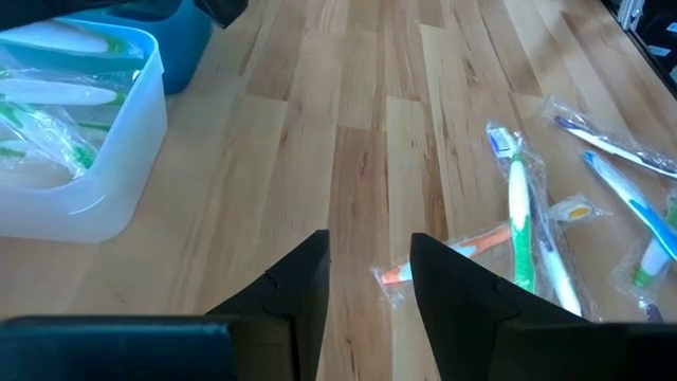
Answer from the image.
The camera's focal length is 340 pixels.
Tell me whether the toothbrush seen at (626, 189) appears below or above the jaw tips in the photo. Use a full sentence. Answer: In the photo, the toothbrush seen at (626, 189) is above the jaw tips.
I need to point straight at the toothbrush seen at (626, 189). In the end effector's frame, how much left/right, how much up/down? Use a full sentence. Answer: The sideways and vertical offset from the gripper's axis to the toothbrush seen at (626, 189) is 23.8 centimeters right and 4.2 centimeters down.
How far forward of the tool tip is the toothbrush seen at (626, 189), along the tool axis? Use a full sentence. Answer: The approach depth from the fingertips to the toothbrush seen at (626, 189) is about 18.3 centimeters.
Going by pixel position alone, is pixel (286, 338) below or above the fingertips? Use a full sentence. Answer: Pixel (286, 338) appears below the fingertips in the shot.
